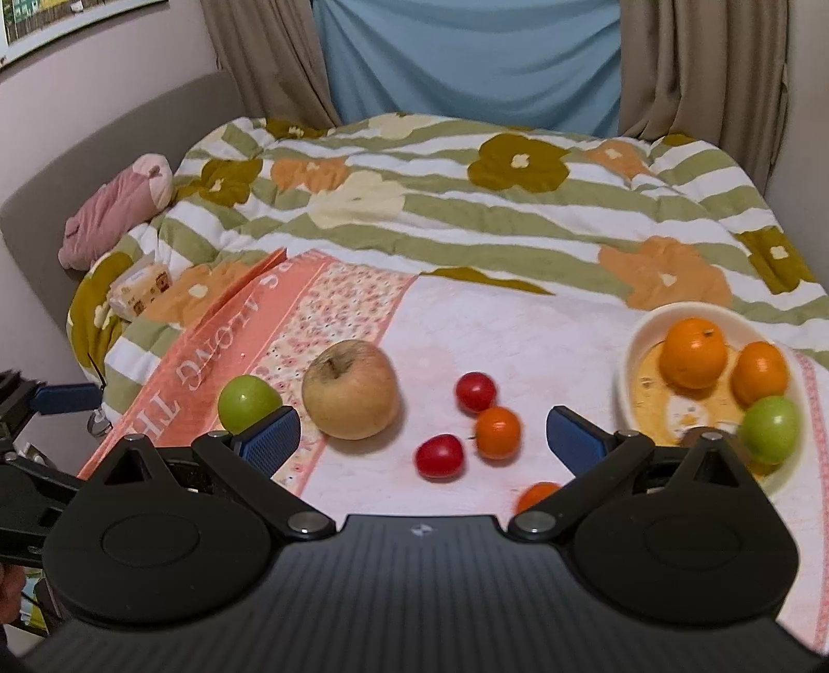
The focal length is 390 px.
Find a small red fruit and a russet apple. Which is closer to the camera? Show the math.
Small red fruit: pixel (476, 391), depth ≈ 27.9 cm
Russet apple: pixel (349, 386), depth ≈ 24.9 cm
Compare the depths: 24.9 < 27.9
Closer to the camera: russet apple
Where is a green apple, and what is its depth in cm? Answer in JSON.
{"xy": [246, 400], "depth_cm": 26.6}
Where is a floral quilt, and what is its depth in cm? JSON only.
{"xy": [637, 225], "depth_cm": 69.8}
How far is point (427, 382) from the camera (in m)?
0.32
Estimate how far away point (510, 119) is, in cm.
131.6
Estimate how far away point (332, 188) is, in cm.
94.7
